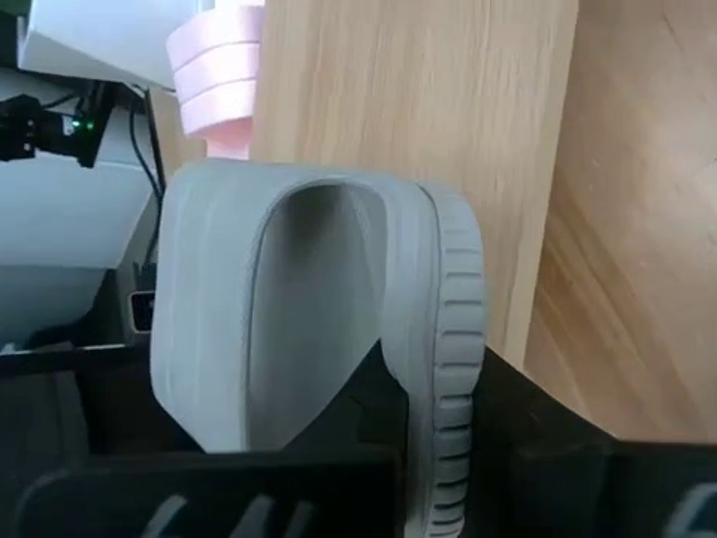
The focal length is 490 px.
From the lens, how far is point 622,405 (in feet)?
0.551

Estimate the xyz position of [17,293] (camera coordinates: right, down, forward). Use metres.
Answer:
(-2.366, 0.170, 3.442)

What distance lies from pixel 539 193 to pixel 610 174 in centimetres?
4.1

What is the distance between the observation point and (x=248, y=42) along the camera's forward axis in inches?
12.31

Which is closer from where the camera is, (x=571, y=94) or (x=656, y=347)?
(x=656, y=347)

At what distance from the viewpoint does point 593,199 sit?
0.178 m

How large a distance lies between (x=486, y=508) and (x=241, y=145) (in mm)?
330

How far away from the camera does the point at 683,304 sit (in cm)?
15.4

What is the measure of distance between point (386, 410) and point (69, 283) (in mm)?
4126

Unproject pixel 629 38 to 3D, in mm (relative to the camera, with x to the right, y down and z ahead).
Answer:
(98, -84, 170)

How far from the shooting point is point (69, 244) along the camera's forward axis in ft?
11.211

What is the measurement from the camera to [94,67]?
0.421 meters

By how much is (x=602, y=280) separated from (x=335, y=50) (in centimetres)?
16.0

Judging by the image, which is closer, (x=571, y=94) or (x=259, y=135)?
(x=571, y=94)

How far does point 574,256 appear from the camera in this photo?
18.3cm

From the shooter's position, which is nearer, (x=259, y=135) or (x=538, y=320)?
(x=538, y=320)

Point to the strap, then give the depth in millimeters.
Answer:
(299, 299), 139 millimeters

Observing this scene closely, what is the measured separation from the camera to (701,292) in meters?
0.150
